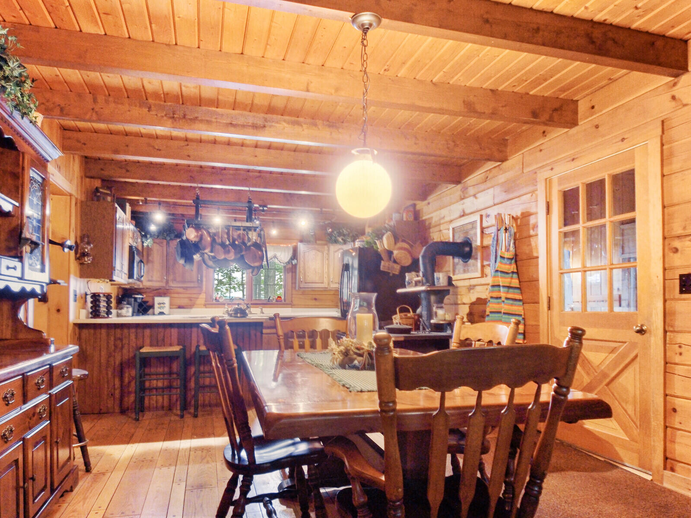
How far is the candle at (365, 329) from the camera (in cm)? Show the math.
Opposite edges: (365, 313), (365, 345)
Real size ≈ 16.1 cm
Size in pixels = 345 - 313 = 32 px
Focal length ≈ 440 px
Distance from the camera = focal length · real size / size in pixels = 440 · 16.1 / 32 = 221.4 cm
